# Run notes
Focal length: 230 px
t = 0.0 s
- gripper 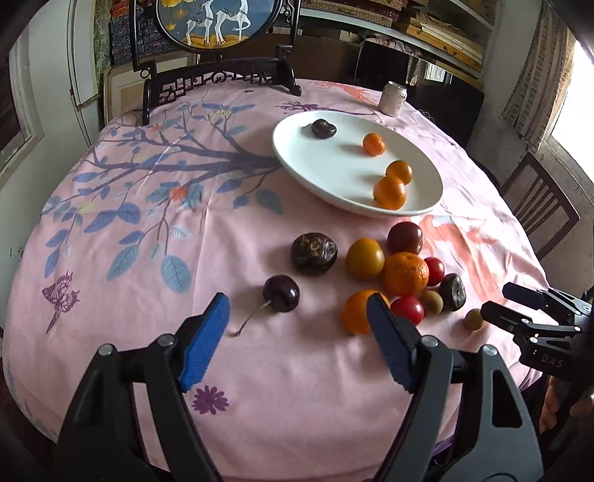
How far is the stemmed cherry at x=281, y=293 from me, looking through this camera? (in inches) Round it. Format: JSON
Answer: {"result_in": 7}
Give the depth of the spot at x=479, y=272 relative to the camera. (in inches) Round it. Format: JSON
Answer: {"result_in": 9}
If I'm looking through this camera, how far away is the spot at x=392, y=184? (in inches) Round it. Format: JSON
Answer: {"result_in": 10}
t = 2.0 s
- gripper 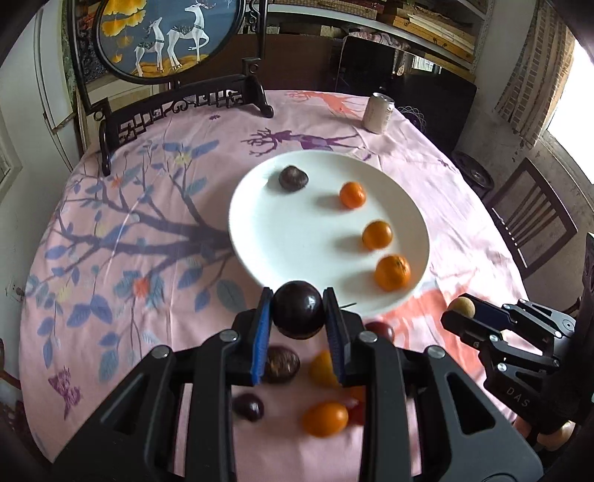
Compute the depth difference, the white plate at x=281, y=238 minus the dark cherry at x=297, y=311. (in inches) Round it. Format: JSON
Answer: {"result_in": 6}
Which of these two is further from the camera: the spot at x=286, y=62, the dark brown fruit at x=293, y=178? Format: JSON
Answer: {"result": "spot at x=286, y=62"}
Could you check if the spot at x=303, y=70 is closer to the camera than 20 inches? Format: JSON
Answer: {"result": false}
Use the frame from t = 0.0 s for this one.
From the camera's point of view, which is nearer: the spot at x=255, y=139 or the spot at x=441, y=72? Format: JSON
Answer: {"result": "spot at x=255, y=139"}
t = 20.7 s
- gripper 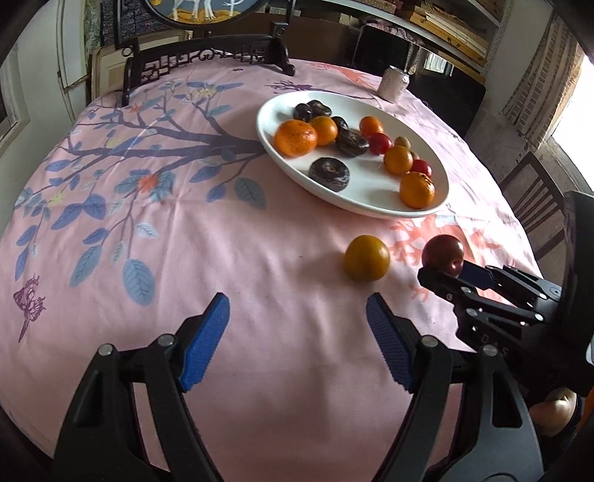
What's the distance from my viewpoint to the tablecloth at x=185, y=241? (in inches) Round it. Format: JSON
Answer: {"result_in": 7}
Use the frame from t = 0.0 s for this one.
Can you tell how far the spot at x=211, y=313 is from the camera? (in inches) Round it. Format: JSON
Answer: {"result_in": 4}
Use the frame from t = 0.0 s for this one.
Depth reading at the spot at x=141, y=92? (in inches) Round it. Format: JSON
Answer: {"result_in": 34}
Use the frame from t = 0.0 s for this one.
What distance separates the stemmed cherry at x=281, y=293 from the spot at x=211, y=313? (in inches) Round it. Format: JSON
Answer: {"result_in": 3}
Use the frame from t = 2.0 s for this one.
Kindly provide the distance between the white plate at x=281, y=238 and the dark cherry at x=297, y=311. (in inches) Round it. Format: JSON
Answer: {"result_in": 7}
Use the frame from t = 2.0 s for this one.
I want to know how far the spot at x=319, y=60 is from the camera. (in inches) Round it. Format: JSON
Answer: {"result_in": 35}
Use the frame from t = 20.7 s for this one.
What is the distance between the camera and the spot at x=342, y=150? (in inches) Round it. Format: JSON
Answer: {"result_in": 10}
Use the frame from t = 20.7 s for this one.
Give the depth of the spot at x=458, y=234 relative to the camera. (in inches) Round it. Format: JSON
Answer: {"result_in": 9}
